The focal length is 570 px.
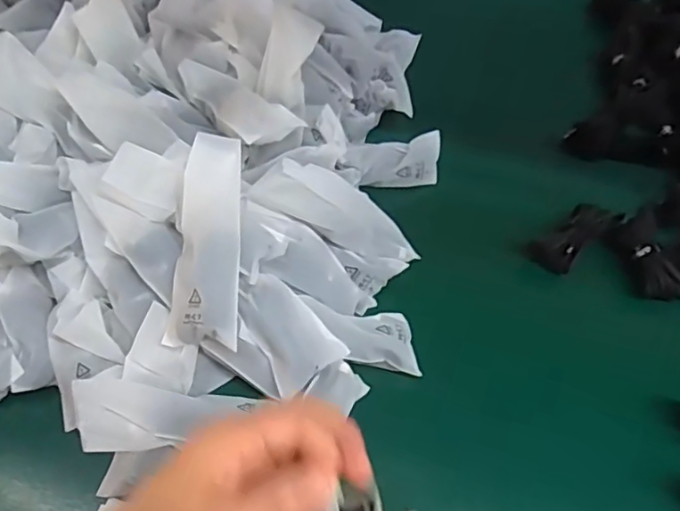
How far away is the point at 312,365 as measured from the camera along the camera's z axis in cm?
41.0

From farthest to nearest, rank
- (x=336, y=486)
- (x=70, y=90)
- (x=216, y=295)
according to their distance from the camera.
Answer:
1. (x=70, y=90)
2. (x=216, y=295)
3. (x=336, y=486)

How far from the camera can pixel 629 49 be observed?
0.645 metres

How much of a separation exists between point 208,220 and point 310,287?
3.90 inches

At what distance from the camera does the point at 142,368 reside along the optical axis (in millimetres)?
403

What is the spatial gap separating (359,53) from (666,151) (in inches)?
11.55

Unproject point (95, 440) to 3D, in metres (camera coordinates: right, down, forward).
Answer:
(-0.167, 0.125, 0.354)

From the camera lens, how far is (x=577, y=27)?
76.5 centimetres

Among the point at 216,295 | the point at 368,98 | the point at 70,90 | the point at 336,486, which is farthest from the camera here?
the point at 368,98

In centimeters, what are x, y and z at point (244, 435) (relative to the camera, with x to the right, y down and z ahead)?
(-4.5, 8.2, 24.7)

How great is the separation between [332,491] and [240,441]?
1.81 inches

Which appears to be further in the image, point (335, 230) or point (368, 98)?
point (368, 98)

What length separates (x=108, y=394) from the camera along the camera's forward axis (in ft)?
1.245

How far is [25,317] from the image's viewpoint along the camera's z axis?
42.4 centimetres

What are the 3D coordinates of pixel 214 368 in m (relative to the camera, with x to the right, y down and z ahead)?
(-0.100, 0.089, 0.426)

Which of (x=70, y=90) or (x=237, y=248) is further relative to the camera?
(x=70, y=90)

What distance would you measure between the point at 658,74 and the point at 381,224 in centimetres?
32.4

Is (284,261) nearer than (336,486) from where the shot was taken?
No

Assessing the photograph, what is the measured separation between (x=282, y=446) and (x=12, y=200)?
1.047 feet

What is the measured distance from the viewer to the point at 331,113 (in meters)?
0.509

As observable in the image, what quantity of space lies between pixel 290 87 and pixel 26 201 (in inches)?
9.15

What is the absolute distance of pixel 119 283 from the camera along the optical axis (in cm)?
42.0

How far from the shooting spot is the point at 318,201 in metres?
0.442
